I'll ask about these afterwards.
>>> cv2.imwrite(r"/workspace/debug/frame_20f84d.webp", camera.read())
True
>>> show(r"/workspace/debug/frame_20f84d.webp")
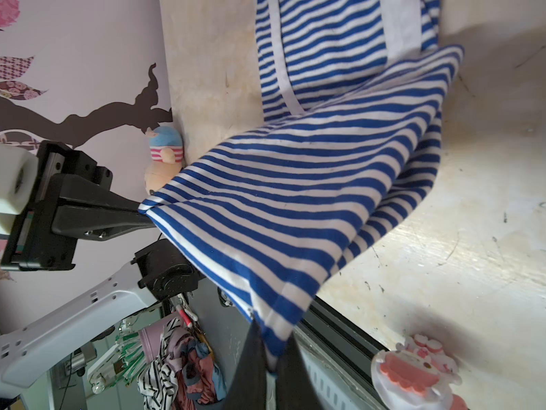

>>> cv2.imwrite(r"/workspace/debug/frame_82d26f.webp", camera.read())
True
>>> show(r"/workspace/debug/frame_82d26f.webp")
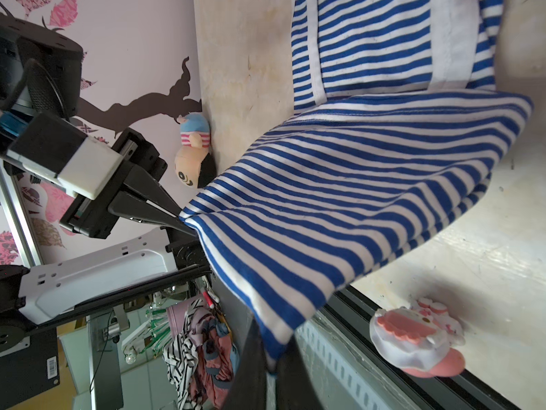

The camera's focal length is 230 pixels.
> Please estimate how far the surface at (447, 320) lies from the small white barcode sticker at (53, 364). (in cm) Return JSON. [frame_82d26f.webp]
{"estimate_cm": 100.1}
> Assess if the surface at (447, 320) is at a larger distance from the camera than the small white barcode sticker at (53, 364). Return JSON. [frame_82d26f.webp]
{"estimate": false}
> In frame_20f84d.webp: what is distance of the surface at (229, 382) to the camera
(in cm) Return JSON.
{"estimate_cm": 61.5}
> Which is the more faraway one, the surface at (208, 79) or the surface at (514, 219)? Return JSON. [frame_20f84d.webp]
{"estimate": "surface at (208, 79)"}
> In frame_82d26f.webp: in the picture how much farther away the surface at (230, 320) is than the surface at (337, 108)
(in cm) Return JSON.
{"estimate_cm": 51.1}
